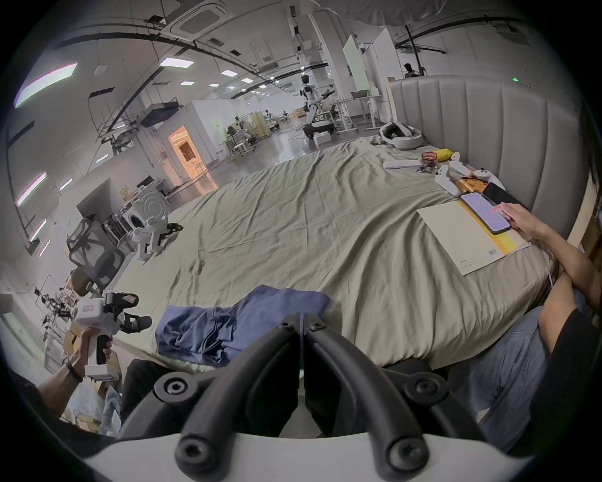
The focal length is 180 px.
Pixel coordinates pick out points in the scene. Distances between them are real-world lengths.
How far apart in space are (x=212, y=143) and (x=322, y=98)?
4942 mm

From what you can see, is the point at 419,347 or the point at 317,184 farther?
the point at 317,184

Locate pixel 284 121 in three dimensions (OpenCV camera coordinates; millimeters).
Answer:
(-642, -4613, 5885)

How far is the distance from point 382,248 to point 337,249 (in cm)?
9.6

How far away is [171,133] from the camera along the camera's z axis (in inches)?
208.74

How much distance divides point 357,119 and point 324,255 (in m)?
5.404

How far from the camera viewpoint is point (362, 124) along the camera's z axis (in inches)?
145.88

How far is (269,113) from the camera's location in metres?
5.647

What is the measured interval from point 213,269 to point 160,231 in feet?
1.950

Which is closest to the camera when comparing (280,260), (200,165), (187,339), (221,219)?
(187,339)

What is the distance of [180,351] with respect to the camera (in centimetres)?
27.8

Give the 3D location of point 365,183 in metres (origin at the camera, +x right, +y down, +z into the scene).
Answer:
(0.217, -0.194, 0.552)

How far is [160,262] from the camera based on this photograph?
2.184 ft

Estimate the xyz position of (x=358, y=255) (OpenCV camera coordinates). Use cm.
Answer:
(11.9, 2.9, 35.3)

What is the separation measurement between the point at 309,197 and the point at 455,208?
0.453 metres

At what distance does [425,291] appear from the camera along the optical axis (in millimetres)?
248

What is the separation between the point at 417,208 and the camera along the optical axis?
389mm

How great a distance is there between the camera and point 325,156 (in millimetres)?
896

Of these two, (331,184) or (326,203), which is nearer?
(326,203)

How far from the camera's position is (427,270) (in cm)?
27.2

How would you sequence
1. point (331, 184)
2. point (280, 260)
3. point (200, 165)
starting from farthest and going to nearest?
point (200, 165), point (331, 184), point (280, 260)

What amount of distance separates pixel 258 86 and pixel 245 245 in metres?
7.823

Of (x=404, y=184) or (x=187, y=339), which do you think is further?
(x=404, y=184)
